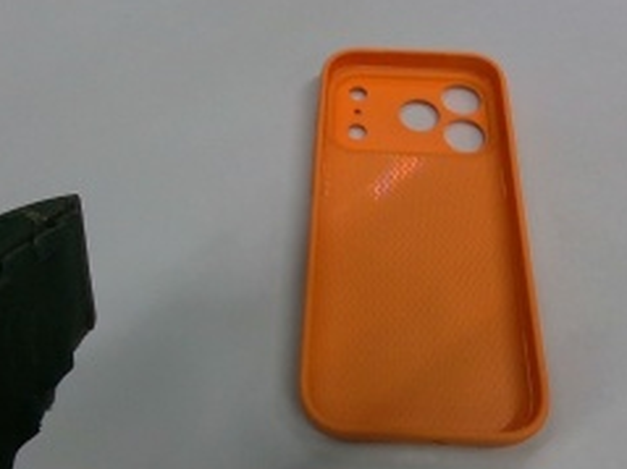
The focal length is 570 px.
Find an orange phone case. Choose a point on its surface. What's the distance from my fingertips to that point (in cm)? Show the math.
Where the fingertips would meet: pixel (369, 232), depth ≈ 11.2 cm
Orange phone case: pixel (423, 362), depth ≈ 18.0 cm
Ahead = object depth − fingertip depth = 18.0 − 11.2 = 6.8 cm
Right of the fingertips ≈ 2.4 cm
Down from the fingertips ≈ 4.5 cm
Total distance = √(ahead² + right² + down²) = √(6.8² + 2.4² + 4.5²) = 8.5 cm
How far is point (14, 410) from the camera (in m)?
0.067
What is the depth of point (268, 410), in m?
0.174
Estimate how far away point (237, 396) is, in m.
0.176
